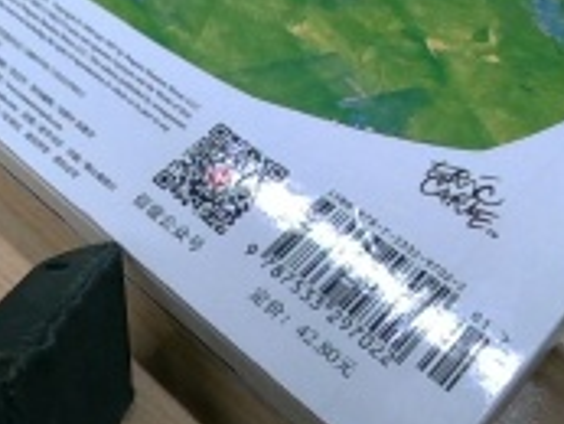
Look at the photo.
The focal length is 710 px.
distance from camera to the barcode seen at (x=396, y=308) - 3.2 inches
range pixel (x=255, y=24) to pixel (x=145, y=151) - 1.1 inches
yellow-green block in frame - no
